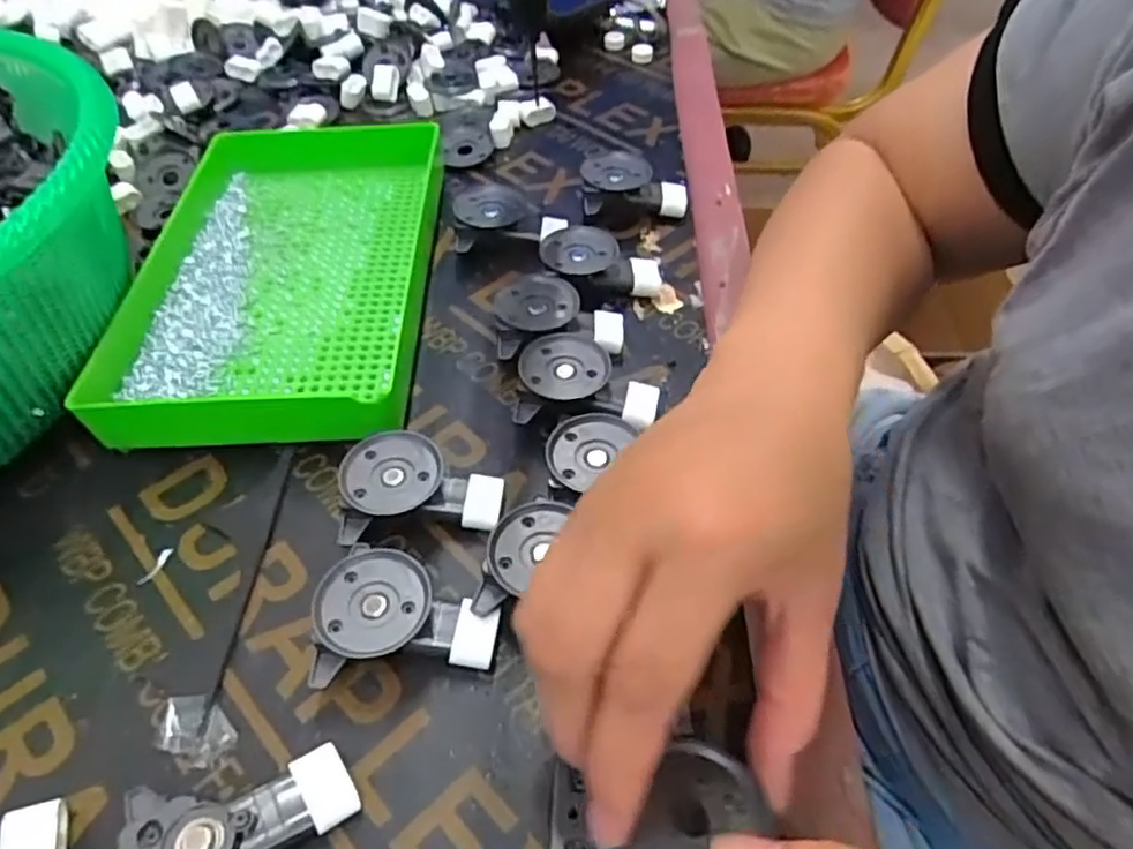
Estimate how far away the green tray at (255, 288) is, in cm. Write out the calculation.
Edge pixels: (67, 395), (411, 395)
Actual size ≈ 19.3 cm
Size in pixels = 411 - 67 = 344 px
Focal length ≈ 750 px
Distance = focal length · actual size / size in pixels = 750 · 19.3 / 344 = 42.1 cm
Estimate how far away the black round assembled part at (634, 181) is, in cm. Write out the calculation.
Edge pixels: (583, 182), (686, 186)
Actual size ≈ 6.5 cm
Size in pixels = √((686 - 583)² + (186 - 182)²) = 103 px
Distance = focal length · actual size / size in pixels = 750 · 6.5 / 103 = 47.3 cm
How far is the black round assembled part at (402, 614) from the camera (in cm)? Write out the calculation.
Edge pixels: (310, 616), (500, 616)
Actual size ≈ 7.3 cm
Size in pixels = 500 - 310 = 190 px
Distance = focal length · actual size / size in pixels = 750 · 7.3 / 190 = 28.8 cm
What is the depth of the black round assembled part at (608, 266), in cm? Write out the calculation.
Edge pixels: (539, 238), (662, 278)
Actual size ≈ 7.2 cm
Size in pixels = √((662 - 539)² + (278 - 238)²) = 129 px
Distance = focal length · actual size / size in pixels = 750 · 7.2 / 129 = 41.9 cm
